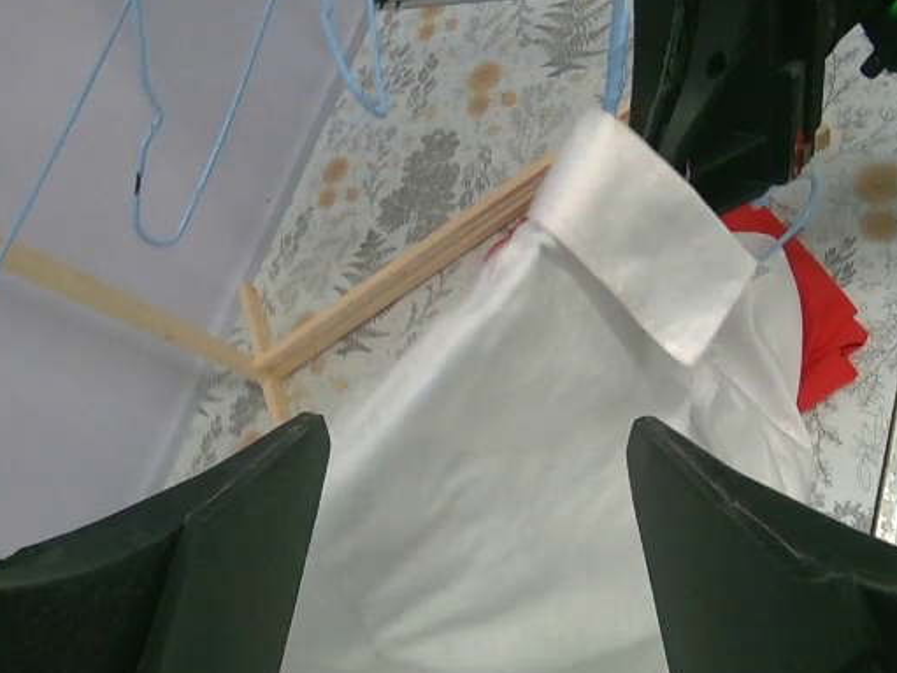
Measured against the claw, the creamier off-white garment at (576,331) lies right.
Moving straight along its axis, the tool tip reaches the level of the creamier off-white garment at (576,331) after 7.5 cm.
